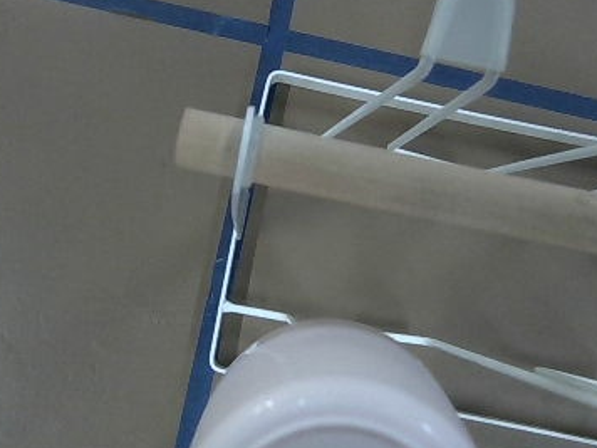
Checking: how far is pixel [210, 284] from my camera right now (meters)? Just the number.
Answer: 0.339
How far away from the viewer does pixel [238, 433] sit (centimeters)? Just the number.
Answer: 13.2
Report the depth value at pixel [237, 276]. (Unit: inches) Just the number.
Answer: 13.4
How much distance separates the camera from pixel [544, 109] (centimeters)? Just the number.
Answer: 35.7
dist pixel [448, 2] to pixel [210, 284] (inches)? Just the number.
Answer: 7.2
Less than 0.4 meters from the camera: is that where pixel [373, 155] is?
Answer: Yes.
